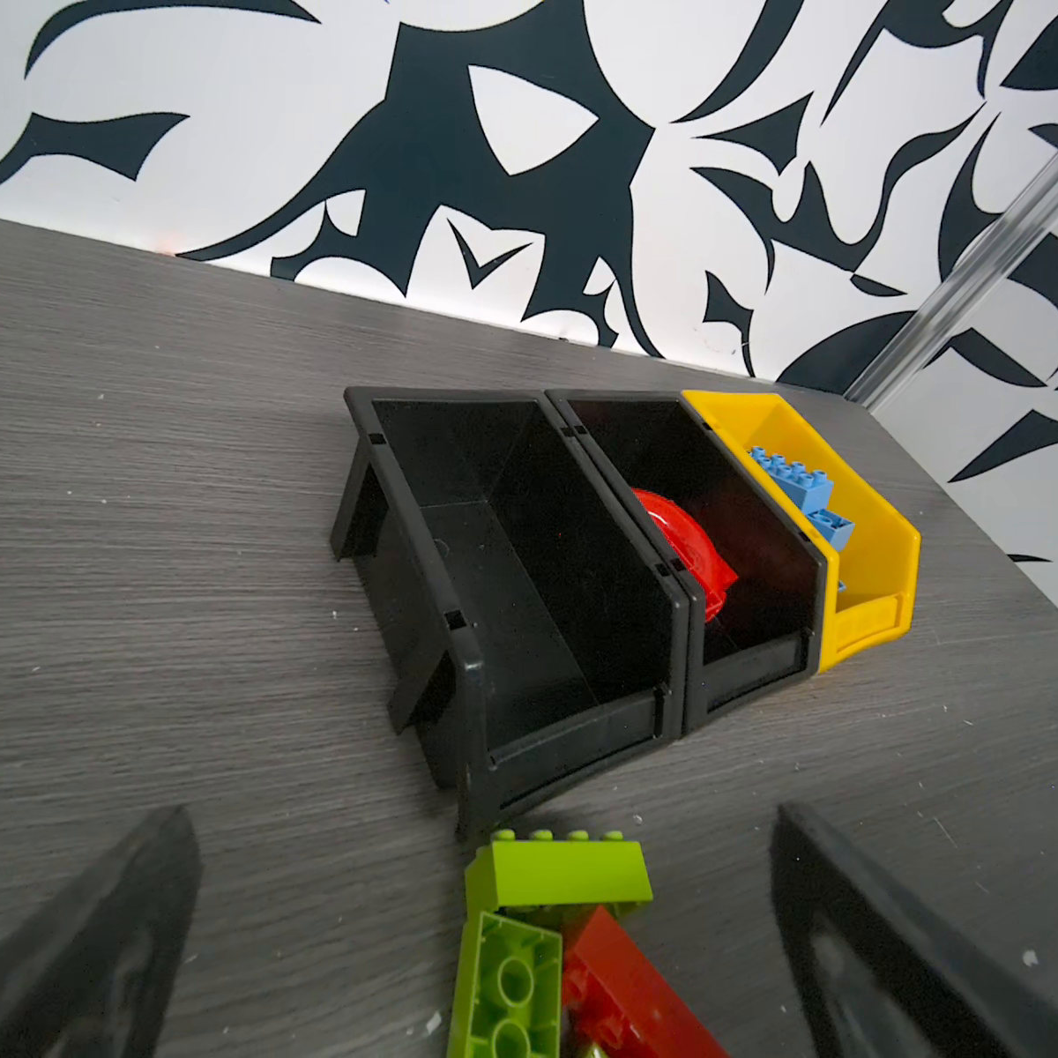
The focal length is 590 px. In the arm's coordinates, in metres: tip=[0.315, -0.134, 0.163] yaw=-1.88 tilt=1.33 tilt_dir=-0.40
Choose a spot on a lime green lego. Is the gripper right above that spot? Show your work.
Lime green lego: pixel (504, 1019)
Going straight down, the gripper lands at: (307, 1038)
Offset right in the image ≈ 0.059 m
Offset up in the image ≈ 0.004 m
Image right, in the arm's axes = (cos(yaw), sin(yaw)) = (cos(-1.88), sin(-1.88)) = (-0.304, -0.953)
Image up, in the arm's axes = (-sin(yaw), cos(yaw)) = (0.953, -0.304)
Move = offset right · image right + offset up · image up = 0.059 · (-0.304, -0.953) + 0.004 · (0.953, -0.304) = (-0.014, -0.057) m
Goal = tip + move = (0.315, -0.134) + (-0.014, -0.057) = (0.301, -0.191) m
Distance to move = √((-0.014)² + (-0.057)²) = 0.059 m
Lined up (within 0.02 m)? 0.059 ≥ 0.02, so no
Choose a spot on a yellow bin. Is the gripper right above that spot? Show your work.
Yellow bin: pixel (869, 611)
Going straight down, the gripper lands at: (307, 1038)
Offset right in the image ≈ 0.313 m
Offset up in the image ≈ 0.206 m
Image right, in the arm's axes = (cos(yaw), sin(yaw)) = (cos(-1.88), sin(-1.88)) = (-0.304, -0.953)
Image up, in the arm's axes = (-sin(yaw), cos(yaw)) = (0.953, -0.304)
Move = offset right · image right + offset up · image up = 0.313 · (-0.304, -0.953) + 0.206 · (0.953, -0.304) = (0.101, -0.361) m
Goal = tip + move = (0.315, -0.134) + (0.101, -0.361) = (0.416, -0.495) m
Distance to move = √(0.101² + (-0.361)²) = 0.375 m
Lined up (within 0.02 m)? 0.375 ≥ 0.02, so no
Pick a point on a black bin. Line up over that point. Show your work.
Black bin: pixel (528, 600)
Going straight down, the gripper lands at: (307, 1038)
Offset right in the image ≈ 0.088 m
Offset up in the image ≈ 0.182 m
Image right, in the arm's axes = (cos(yaw), sin(yaw)) = (cos(-1.88), sin(-1.88)) = (-0.304, -0.953)
Image up, in the arm's axes = (-sin(yaw), cos(yaw)) = (0.953, -0.304)
Move = offset right · image right + offset up · image up = 0.088 · (-0.304, -0.953) + 0.182 · (0.953, -0.304) = (0.147, -0.139) m
Goal = tip + move = (0.315, -0.134) + (0.147, -0.139) = (0.462, -0.273) m
Distance to move = √(0.147² + (-0.139)²) = 0.202 m
Already lined up (within 0.02 m)? 0.202 ≥ 0.02, so no
